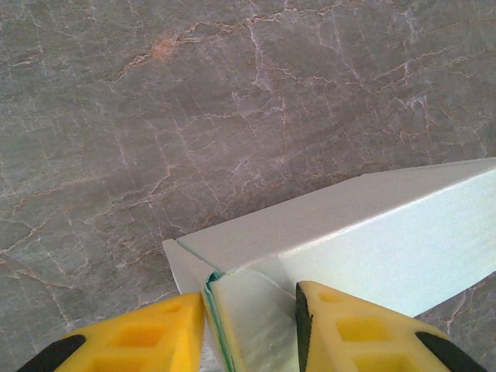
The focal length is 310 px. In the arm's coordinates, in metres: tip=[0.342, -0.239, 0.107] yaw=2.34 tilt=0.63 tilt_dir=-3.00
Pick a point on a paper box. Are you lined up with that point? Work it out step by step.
Paper box: pixel (398, 239)
Where the gripper would land if it went straight down: (248, 299)
Gap right in the picture ≈ 0.056 m
Gap up in the picture ≈ 0.015 m
Picture right, in the arm's axes = (cos(yaw), sin(yaw)) = (cos(2.34), sin(2.34)) = (-0.696, 0.718)
Picture up, in the arm's axes = (-sin(yaw), cos(yaw)) = (-0.718, -0.696)
Move = gap right × picture right + gap up × picture up = 0.056 × (-0.696, 0.718) + 0.015 × (-0.718, -0.696) = (-0.050, 0.030) m
Target = tip + move = (0.342, -0.239) + (-0.050, 0.030) = (0.292, -0.209) m
Distance to move = √((-0.050)² + 0.030²) = 0.058 m
Lined up (within 0.02 m)? 0.058 ≥ 0.02, so no
